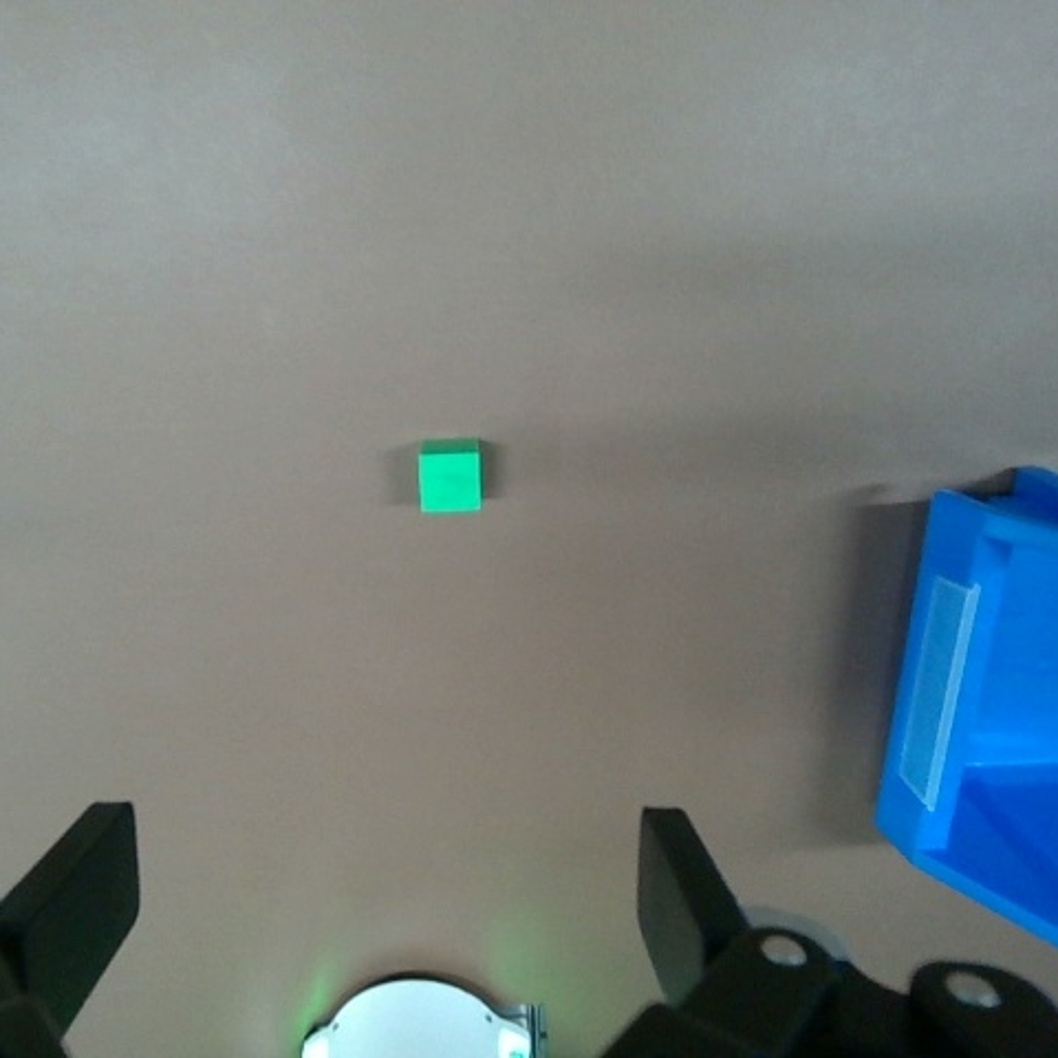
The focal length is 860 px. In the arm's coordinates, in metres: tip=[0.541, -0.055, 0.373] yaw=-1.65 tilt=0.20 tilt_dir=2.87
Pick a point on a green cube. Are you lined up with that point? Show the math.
Green cube: pixel (448, 463)
Going straight down, the gripper lands at: (447, 476)
Gap right in the image ≈ 0.000 m
Gap up in the image ≈ 0.007 m
Image right, in the arm's axes = (cos(yaw), sin(yaw)) = (cos(-1.65), sin(-1.65)) = (-0.079, -0.997)
Image up, in the arm's axes = (-sin(yaw), cos(yaw)) = (0.997, -0.079)
Move = gap right × image right + gap up × image up = 0.000 × (-0.079, -0.997) + 0.007 × (0.997, -0.079) = (0.007, -0.001) m
Target = tip + move = (0.541, -0.055) + (0.007, -0.001) = (0.548, -0.056) m
Length of the move = √(0.007² + (-0.001)²) = 0.007 m
Lined up (within 0.02 m)? 0.007 < 0.02, so yes
